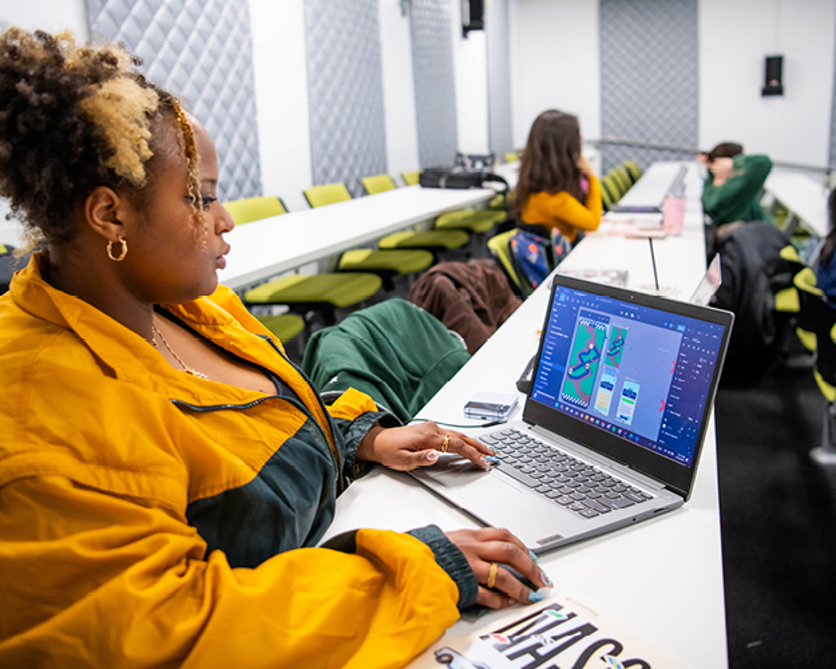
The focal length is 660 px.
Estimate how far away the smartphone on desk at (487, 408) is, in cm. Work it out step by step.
Endpoints: (465, 404), (514, 408)
True size ~ 9.8 cm
Size in pixels = sqrt((514 - 465)**2 + (408 - 404)**2) = 49 px
Depth = focal length * true size / size in pixels = 660 * 9.8 / 49 = 132.0 cm
